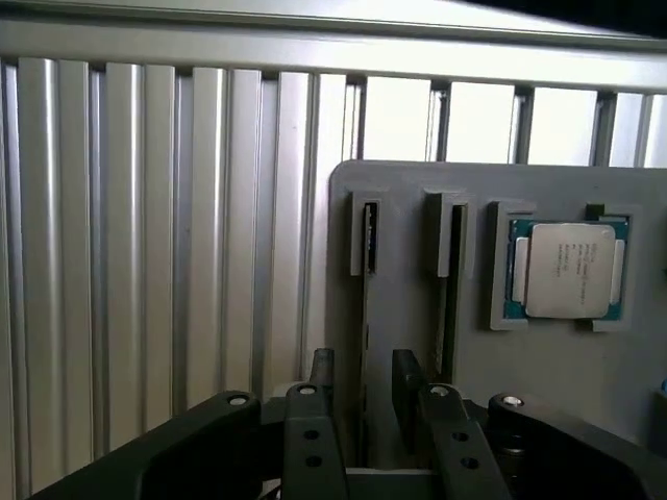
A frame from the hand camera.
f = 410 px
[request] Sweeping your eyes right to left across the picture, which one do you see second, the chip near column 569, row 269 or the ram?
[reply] the ram
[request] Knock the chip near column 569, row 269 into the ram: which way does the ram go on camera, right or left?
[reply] left
